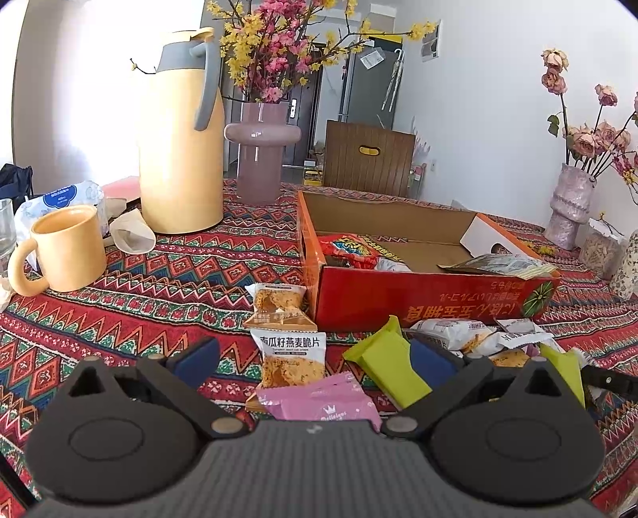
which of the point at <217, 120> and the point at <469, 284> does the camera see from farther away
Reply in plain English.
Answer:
The point at <217, 120>.
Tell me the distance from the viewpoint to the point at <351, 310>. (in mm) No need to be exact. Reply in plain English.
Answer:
Depth: 259 mm.
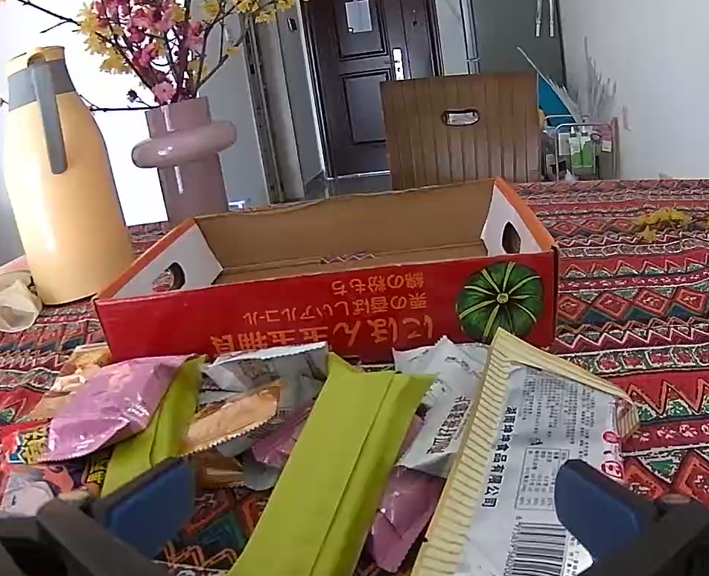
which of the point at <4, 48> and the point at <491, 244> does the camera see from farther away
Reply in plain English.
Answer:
The point at <4, 48>.
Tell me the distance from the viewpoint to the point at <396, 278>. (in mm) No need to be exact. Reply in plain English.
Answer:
Depth: 348 mm.
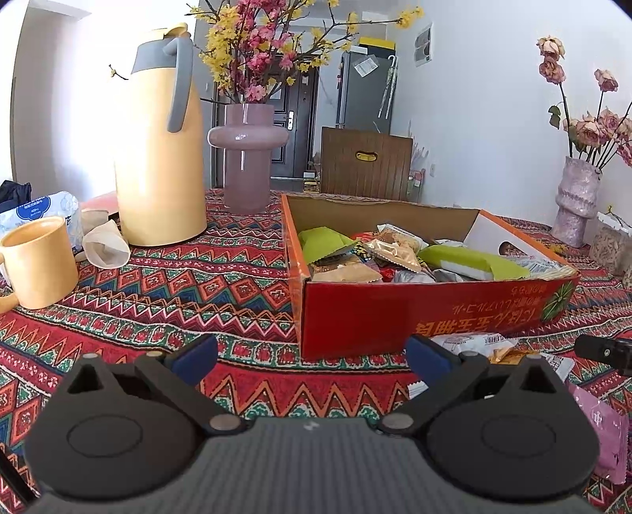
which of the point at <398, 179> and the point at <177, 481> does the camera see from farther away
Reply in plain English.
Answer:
The point at <398, 179>.
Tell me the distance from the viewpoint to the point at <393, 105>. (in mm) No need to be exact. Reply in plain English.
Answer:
Depth: 2709 mm.
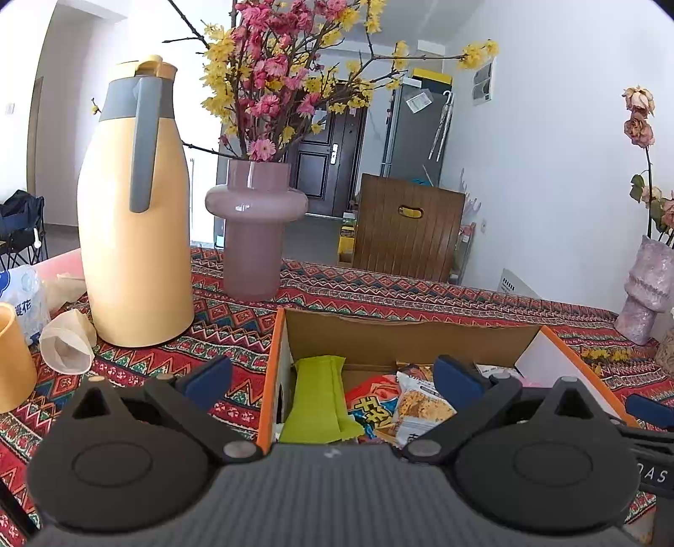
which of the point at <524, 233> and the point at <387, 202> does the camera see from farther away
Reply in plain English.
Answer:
The point at <524, 233>.
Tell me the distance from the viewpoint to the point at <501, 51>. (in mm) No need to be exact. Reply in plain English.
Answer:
Depth: 1434 mm.
